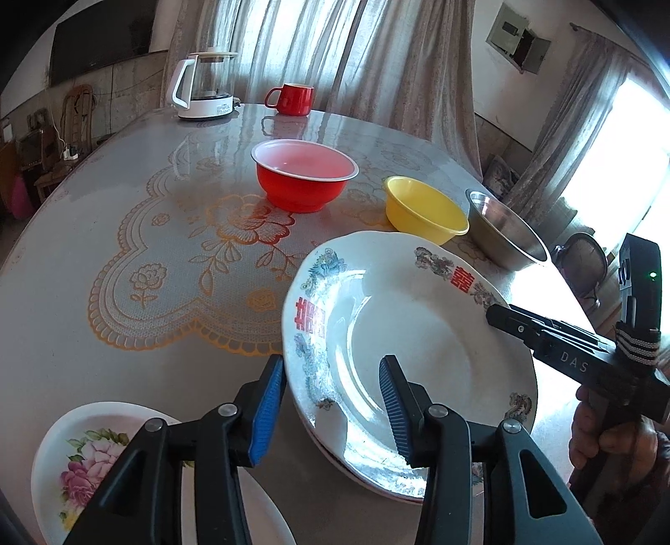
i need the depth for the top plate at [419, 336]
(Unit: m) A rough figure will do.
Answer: approx. 0.19 m
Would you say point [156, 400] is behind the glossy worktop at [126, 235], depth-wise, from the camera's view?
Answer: no
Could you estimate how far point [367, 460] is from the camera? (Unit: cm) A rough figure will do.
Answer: approx. 10 cm
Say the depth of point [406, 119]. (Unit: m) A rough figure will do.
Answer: approx. 1.42 m
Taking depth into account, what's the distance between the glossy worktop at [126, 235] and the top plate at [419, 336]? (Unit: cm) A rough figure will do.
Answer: approx. 28 cm
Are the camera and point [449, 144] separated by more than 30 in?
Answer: yes
